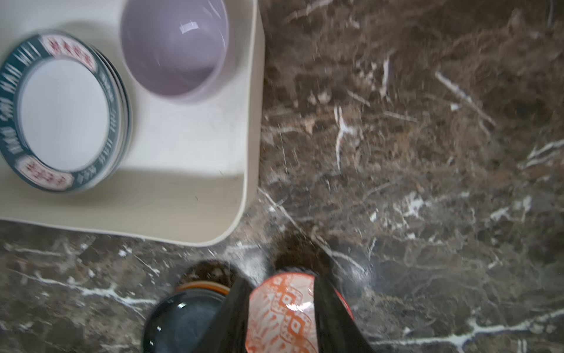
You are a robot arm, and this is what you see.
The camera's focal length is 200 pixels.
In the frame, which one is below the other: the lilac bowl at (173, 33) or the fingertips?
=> the fingertips
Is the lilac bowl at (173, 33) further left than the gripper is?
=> yes
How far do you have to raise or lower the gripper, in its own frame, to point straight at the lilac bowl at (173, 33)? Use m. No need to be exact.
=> 0.12 m up
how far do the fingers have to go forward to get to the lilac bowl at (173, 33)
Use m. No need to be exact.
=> roughly 0.20 m
